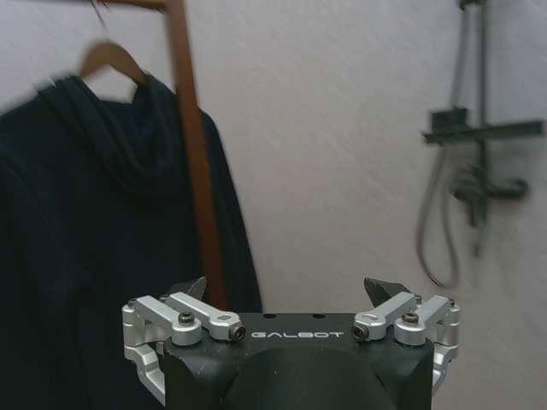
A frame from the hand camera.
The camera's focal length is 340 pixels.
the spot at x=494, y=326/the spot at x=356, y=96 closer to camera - The spot at x=494, y=326.
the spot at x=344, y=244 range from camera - 1.44 m.
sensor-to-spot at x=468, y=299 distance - 1.11 m.
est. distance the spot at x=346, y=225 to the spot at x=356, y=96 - 0.52 m.
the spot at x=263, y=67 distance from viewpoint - 1.62 m.
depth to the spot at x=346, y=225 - 1.42 m.
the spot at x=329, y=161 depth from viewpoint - 1.43 m.
